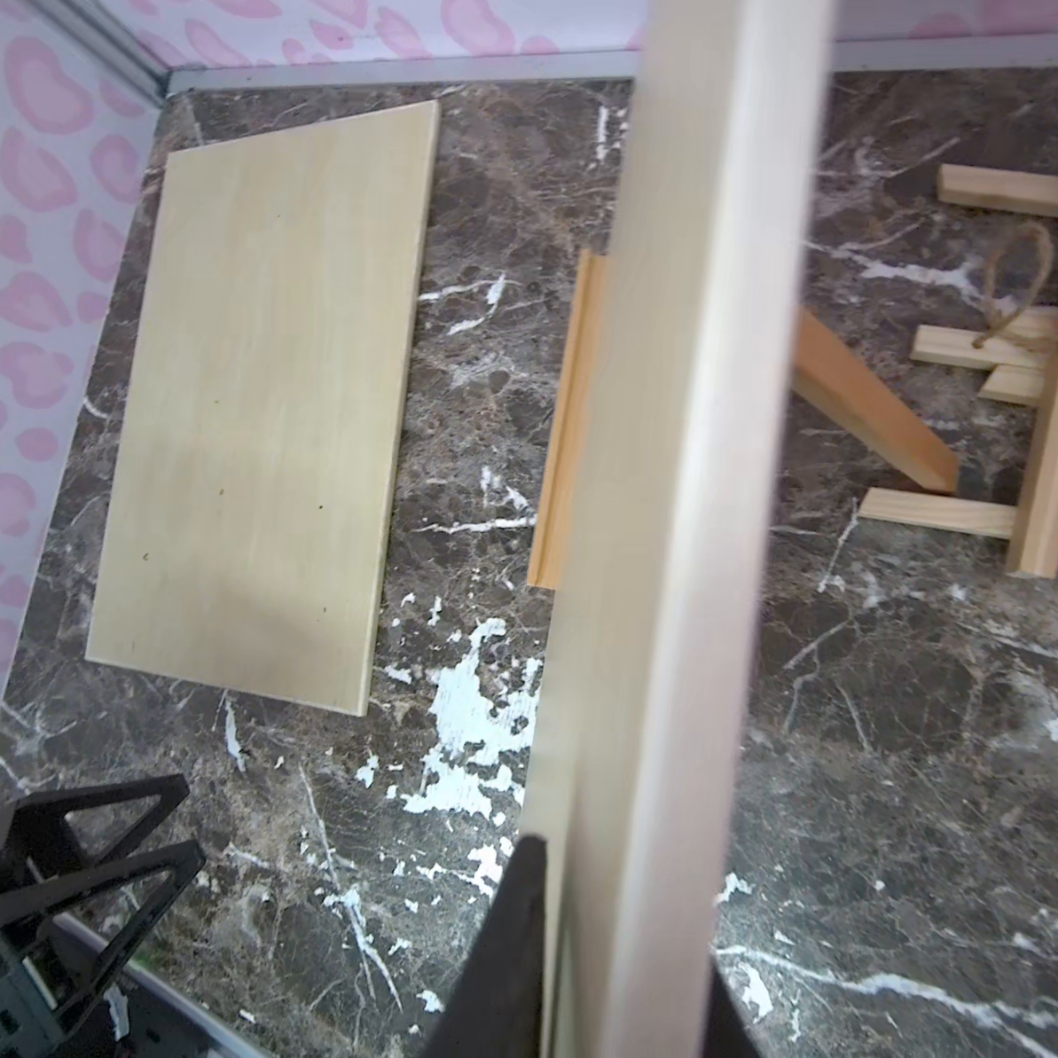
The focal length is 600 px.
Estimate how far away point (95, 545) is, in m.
0.550
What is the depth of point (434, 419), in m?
0.449
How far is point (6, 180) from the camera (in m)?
0.555
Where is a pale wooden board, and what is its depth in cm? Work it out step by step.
Pixel: (268, 383)
Edge pixels: (225, 687), (298, 128)
Apparent span = sqrt((298 - 225)**2 + (687 - 128)**2) = 564 px
Physical span ~ 44.8 cm
Depth = focal length * physical span / apparent span = 600 * 44.8 / 564 = 47.7 cm
